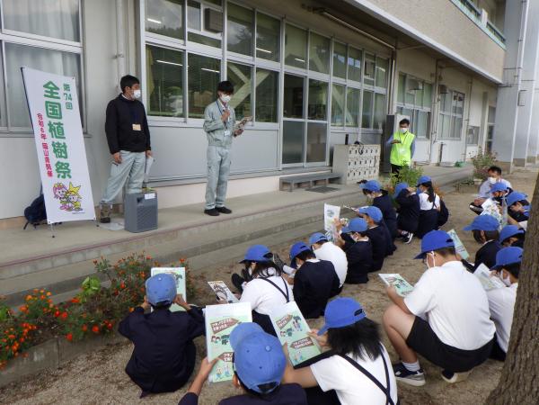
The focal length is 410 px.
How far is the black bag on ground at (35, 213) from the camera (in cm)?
462.9
